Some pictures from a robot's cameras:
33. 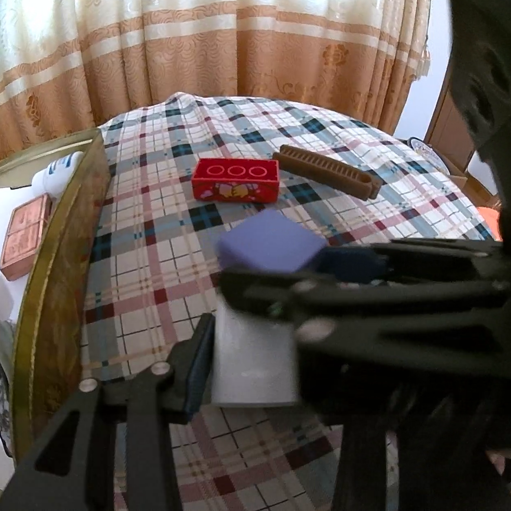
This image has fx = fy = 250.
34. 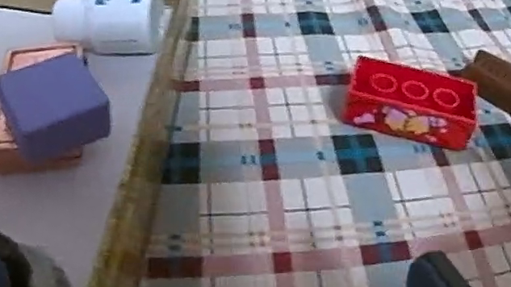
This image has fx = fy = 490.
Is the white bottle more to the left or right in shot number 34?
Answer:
left
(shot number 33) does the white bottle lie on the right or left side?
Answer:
left
